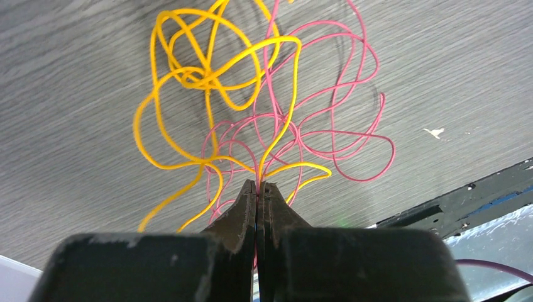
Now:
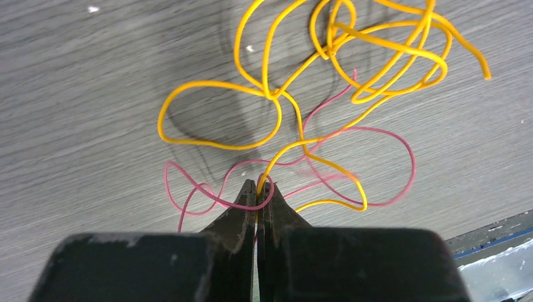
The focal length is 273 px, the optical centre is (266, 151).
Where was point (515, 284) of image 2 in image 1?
out of view
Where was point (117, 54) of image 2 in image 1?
out of view
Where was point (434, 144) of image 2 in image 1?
out of view
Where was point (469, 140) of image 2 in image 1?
out of view
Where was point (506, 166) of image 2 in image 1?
out of view
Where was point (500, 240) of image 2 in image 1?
out of view
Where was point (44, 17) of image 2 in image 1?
out of view
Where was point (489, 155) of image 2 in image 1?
out of view
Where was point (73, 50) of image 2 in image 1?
out of view
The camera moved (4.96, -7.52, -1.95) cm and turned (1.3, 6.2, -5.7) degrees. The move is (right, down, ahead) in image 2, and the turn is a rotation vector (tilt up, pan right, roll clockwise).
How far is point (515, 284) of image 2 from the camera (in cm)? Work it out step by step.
In image 1: out of view, so can't triangulate
Depth by eye ≈ 57.1 cm
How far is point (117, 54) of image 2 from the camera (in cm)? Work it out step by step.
In image 1: out of view, so can't triangulate
Depth by eye ≈ 10.1 cm
